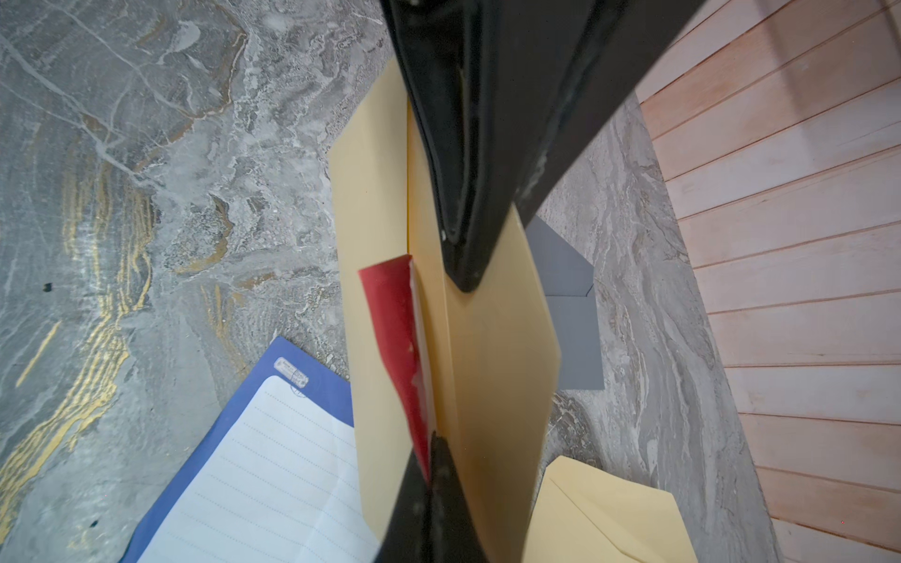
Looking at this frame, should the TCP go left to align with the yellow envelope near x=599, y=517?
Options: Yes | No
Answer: No
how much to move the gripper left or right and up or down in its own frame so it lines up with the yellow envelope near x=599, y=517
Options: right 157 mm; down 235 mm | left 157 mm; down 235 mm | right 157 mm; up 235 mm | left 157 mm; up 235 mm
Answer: right 157 mm; down 235 mm
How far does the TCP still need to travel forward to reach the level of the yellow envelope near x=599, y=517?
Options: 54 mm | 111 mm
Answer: 111 mm
